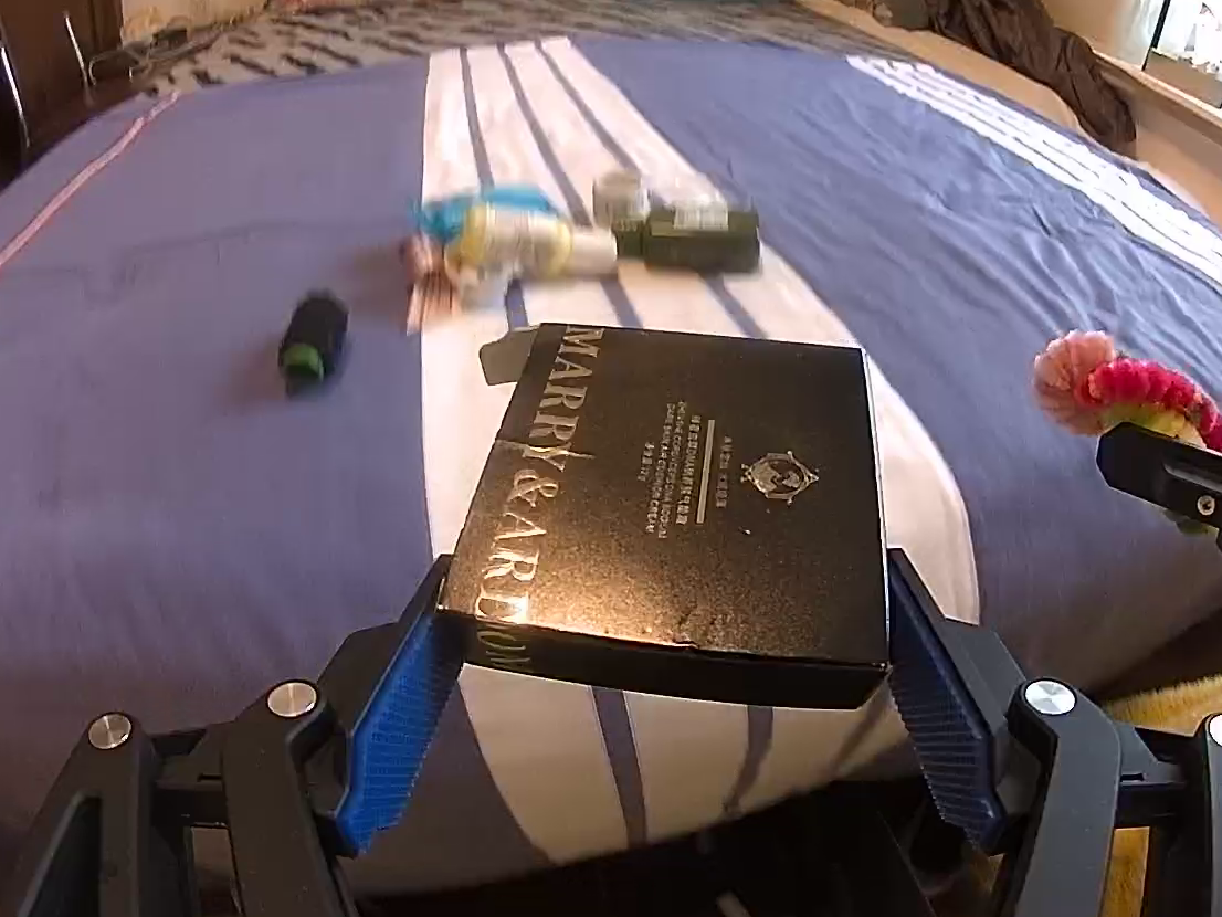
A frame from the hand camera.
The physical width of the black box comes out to 6.8 cm.
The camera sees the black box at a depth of 10.9 cm.
